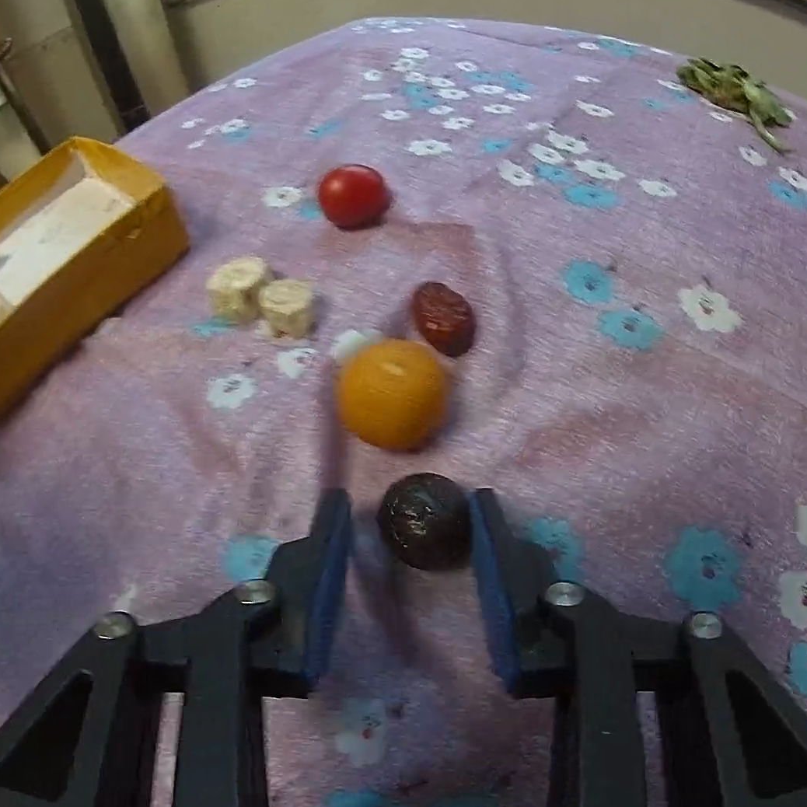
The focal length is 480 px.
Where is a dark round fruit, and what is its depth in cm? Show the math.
Pixel: (422, 518)
Edge pixels: (417, 473), (431, 570)
Span in pixels = sqrt((431 - 417)**2 + (570 - 473)**2) = 98 px
True span ~ 2.5 cm
Distance = focal length * true span / span in pixels = 480 * 2.5 / 98 = 12.2 cm
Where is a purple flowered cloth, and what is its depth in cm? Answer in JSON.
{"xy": [733, 384], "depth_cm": 14.0}
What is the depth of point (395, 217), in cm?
21.3
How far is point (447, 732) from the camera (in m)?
0.094
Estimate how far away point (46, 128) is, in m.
1.312
